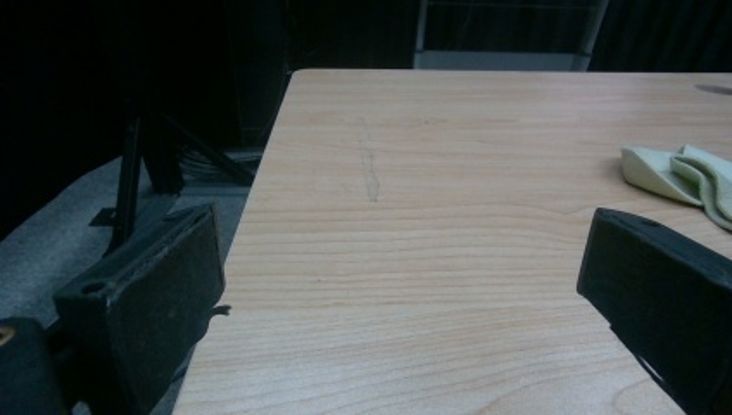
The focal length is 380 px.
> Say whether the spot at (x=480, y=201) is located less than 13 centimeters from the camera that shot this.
no
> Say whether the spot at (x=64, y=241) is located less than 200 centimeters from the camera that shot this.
yes
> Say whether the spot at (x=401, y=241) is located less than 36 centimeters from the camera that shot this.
yes
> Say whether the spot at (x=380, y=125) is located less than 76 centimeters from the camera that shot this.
yes
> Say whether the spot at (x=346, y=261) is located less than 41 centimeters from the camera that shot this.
yes
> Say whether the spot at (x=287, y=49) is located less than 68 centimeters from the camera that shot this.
no
